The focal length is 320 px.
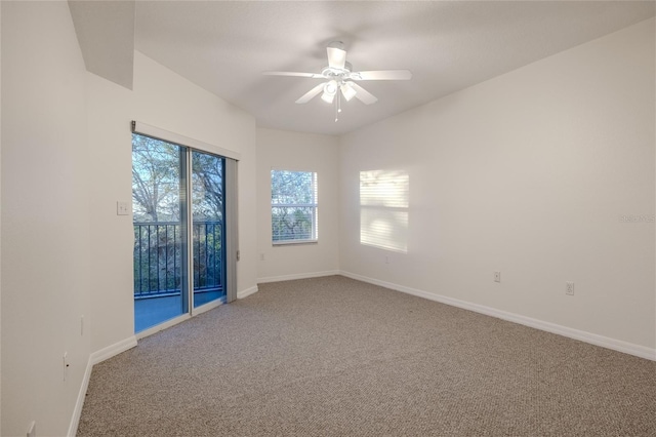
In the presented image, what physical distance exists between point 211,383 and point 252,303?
1.91m

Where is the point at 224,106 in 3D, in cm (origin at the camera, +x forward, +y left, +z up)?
(394, 125, 136)

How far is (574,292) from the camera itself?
2850 millimetres

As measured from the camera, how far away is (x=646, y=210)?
2457mm

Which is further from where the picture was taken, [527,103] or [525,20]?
[527,103]

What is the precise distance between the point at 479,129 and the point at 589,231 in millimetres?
1463

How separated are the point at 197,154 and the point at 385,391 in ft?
9.84

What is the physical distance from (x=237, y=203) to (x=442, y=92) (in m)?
2.82

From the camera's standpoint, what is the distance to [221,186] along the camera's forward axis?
4.08 meters

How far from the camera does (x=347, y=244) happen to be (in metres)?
5.64

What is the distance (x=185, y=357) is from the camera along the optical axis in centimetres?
251

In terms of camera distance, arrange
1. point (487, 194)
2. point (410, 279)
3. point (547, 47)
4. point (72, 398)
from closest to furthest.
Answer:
1. point (72, 398)
2. point (547, 47)
3. point (487, 194)
4. point (410, 279)

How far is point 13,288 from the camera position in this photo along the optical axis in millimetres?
981

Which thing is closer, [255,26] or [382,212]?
[255,26]

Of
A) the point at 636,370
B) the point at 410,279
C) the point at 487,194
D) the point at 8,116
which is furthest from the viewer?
the point at 410,279

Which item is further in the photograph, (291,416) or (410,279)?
(410,279)

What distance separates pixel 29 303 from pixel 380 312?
3103 millimetres

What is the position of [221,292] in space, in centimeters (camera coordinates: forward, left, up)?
(408, 133, -93)

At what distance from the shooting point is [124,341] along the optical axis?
264cm

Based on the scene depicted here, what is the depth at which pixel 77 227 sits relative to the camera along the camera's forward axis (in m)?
1.98

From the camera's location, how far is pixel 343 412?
1.81 m

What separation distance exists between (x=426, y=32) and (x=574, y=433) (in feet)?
8.79

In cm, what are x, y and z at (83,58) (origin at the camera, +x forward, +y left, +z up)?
(220, 165, 108)
